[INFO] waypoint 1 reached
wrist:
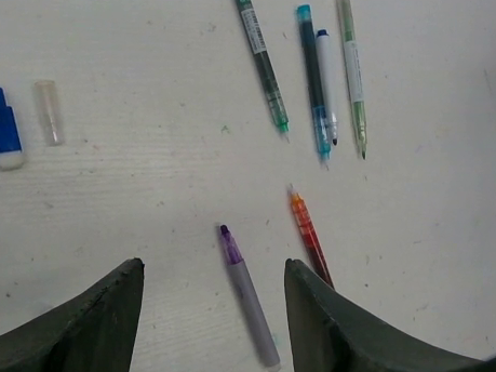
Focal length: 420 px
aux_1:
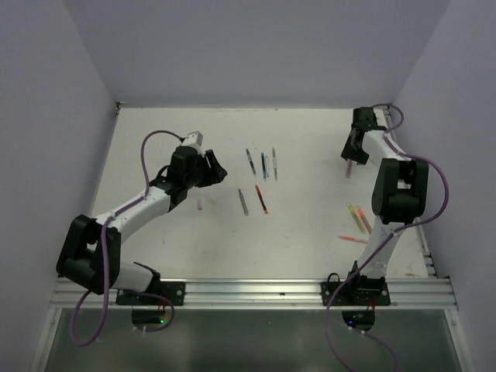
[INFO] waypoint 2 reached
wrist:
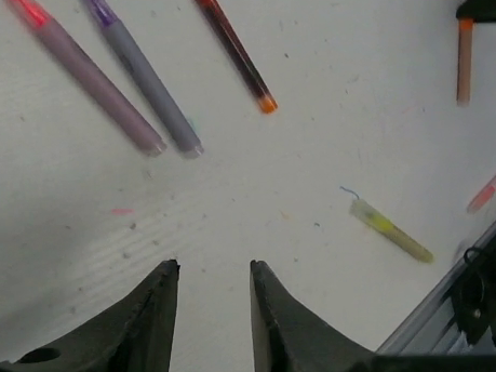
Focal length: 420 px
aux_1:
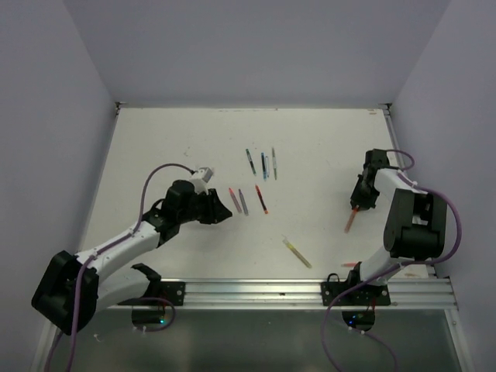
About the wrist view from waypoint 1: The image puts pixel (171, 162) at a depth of 10.2 inches.
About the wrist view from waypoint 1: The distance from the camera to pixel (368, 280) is 13.3 inches.
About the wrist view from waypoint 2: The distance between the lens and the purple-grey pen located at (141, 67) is 8.5 inches.
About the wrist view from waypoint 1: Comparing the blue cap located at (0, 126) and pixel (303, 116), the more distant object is pixel (303, 116).
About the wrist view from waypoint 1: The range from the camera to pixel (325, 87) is 12.6 inches.
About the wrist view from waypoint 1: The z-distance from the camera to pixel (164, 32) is 10.3 inches.
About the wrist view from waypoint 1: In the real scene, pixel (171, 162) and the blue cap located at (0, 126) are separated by 3.7 inches, point to point.
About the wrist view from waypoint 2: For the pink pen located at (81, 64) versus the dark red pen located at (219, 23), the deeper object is the dark red pen.
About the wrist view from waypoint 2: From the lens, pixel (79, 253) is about 8.0 inches away.
